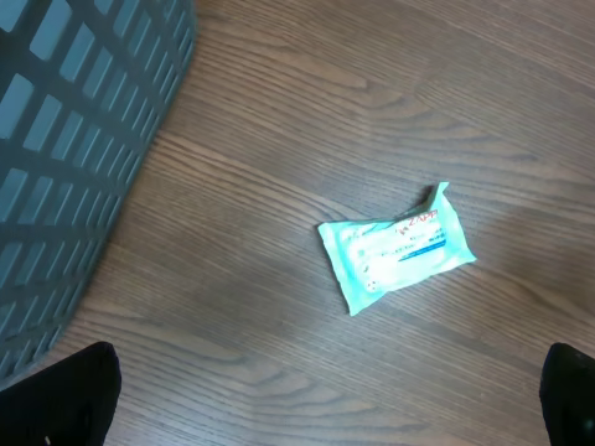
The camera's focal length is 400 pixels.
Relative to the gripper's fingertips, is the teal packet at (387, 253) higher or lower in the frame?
Higher.
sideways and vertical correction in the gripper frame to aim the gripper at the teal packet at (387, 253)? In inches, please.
Right 2.2 inches and down 4.1 inches.
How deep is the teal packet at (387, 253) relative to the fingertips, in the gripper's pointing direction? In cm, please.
Roughly 23.2 centimetres.
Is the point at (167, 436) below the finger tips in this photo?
Yes.
